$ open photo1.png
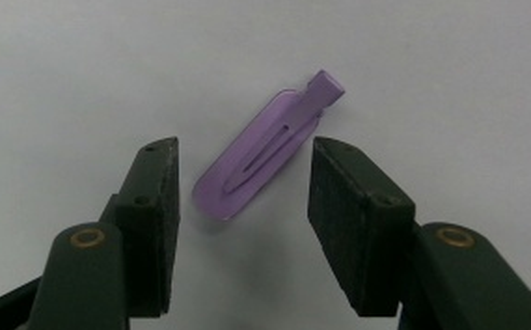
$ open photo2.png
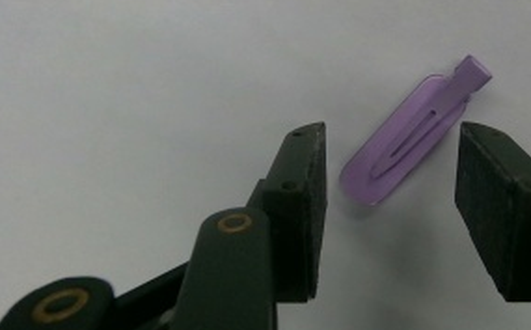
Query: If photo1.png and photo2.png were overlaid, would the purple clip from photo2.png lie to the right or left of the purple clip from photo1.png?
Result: Right.
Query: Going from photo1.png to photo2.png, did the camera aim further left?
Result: Yes.
